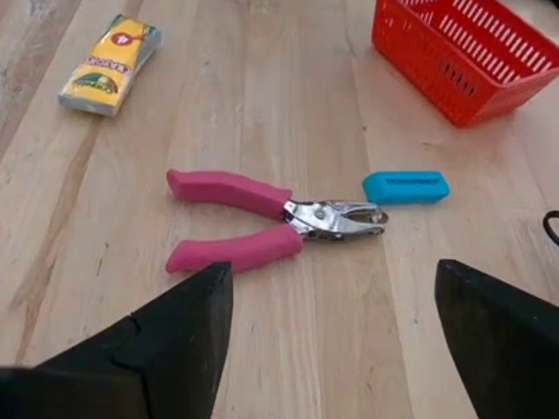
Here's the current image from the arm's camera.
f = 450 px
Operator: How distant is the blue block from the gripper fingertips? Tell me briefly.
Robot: About 206 mm from the blue block.
